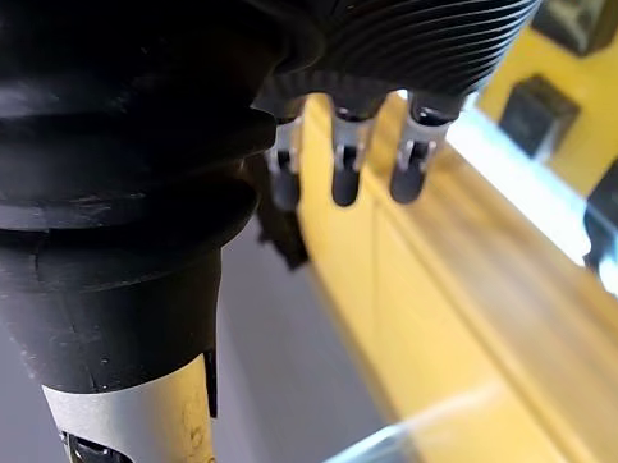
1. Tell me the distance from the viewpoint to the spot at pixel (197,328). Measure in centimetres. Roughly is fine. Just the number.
8
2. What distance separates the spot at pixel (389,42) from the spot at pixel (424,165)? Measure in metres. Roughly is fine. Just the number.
0.10
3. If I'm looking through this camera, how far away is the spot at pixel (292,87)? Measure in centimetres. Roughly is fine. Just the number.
12
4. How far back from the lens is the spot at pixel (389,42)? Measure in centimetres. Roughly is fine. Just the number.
9
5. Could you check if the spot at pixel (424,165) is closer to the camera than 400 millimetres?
yep
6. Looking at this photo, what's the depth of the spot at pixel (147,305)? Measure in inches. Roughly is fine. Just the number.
3
